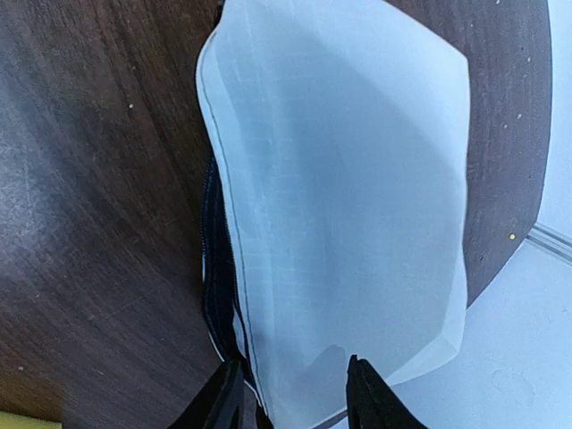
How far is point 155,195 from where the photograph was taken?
10.1 cm

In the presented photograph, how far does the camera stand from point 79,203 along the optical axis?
8.7 centimetres

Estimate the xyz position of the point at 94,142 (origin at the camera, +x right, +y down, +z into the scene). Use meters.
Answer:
(-0.064, -0.023, 0.083)

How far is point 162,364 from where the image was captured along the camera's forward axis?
5.10 inches

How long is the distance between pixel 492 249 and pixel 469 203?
11.9 centimetres

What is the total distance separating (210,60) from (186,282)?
3.44 inches

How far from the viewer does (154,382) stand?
0.431 ft

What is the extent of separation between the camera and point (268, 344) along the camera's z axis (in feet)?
0.446

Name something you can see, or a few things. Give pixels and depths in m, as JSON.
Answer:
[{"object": "pouch", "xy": [340, 197], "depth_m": 0.132}]

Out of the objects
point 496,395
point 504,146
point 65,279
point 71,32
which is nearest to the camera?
point 71,32

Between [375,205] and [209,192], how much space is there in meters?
0.079

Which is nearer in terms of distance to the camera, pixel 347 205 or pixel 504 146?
pixel 347 205

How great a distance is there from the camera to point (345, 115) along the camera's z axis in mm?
119

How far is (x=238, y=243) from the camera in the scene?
4.66 inches

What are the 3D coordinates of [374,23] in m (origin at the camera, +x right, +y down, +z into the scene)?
(0.036, -0.082, 0.111)

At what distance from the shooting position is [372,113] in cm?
12.5

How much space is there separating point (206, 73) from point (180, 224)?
56 mm

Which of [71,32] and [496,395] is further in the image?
[496,395]
